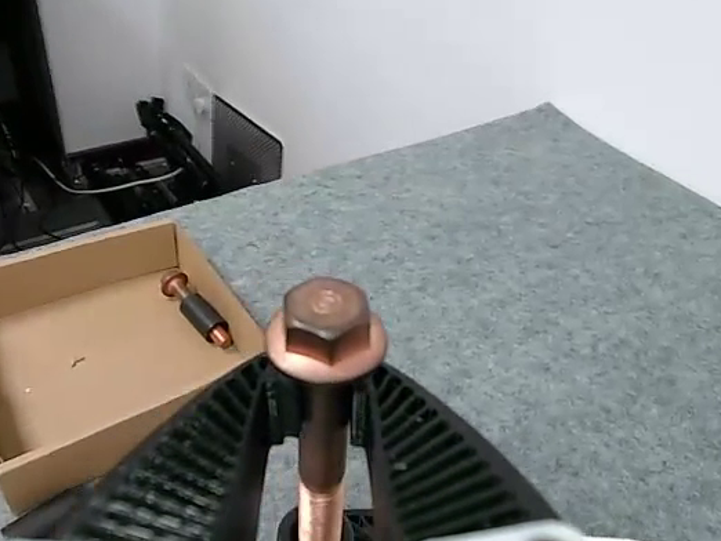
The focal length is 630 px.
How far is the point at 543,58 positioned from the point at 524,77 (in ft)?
0.128

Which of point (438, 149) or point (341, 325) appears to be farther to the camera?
point (438, 149)

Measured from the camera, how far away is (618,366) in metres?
0.470

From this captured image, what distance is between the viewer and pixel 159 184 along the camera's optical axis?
5.636ft

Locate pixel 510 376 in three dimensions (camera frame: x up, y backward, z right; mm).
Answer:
(-76, -462, 108)

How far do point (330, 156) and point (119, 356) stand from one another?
0.837 m

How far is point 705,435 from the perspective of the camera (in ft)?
1.385

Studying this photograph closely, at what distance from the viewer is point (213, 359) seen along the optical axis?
1.532 ft

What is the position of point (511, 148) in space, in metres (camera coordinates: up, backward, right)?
(0.139, -0.719, 0.172)

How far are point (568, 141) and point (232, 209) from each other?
0.390 m

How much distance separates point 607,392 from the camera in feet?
1.477

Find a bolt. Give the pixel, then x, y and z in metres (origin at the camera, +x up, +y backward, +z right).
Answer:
(326, 331), at (-0.011, -0.113, -0.006)

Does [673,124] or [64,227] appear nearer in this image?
[673,124]

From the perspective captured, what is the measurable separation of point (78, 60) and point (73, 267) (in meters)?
1.315

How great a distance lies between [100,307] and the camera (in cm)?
51.3

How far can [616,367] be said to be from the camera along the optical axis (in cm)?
46.8

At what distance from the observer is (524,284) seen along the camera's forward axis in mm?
538

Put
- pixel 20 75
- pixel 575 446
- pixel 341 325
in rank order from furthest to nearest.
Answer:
pixel 20 75 → pixel 575 446 → pixel 341 325
